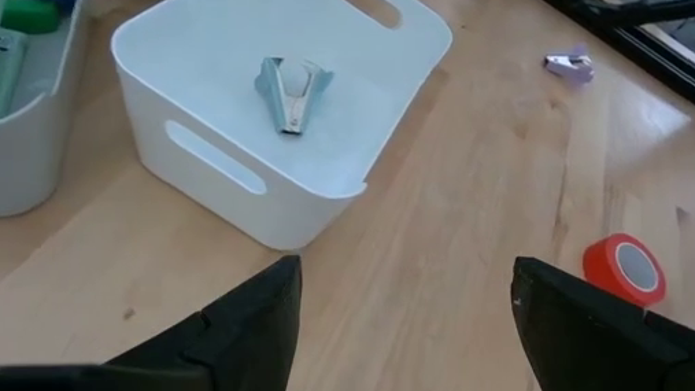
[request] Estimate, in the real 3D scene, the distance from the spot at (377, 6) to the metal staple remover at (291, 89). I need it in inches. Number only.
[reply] 4.3
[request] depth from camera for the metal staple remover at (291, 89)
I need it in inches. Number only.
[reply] 12.1
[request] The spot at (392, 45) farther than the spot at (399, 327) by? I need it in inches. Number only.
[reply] 2.8
